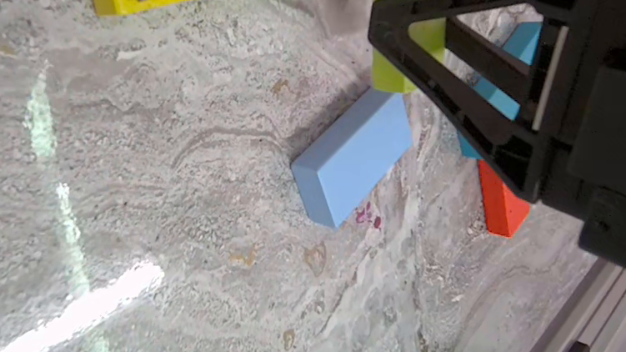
### In the real world, how long is the light blue block at x=367, y=140? [millimetres]
~62 mm

### What's the distance to the light blue block at x=367, y=140 from the camera position? [millimetres]
~235 mm

